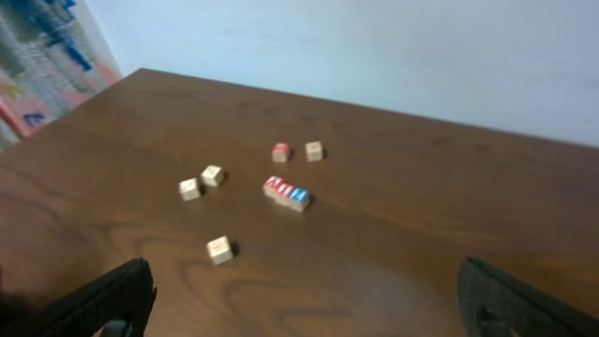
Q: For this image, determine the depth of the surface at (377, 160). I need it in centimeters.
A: 68.6 centimeters
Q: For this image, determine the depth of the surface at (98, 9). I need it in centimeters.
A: 113.3 centimeters
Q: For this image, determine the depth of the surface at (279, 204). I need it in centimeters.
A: 61.9 centimeters
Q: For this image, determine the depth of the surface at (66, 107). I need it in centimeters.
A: 117.1 centimeters
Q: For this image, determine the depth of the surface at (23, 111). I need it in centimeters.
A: 106.1 centimeters
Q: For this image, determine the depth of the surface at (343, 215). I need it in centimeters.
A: 58.8 centimeters
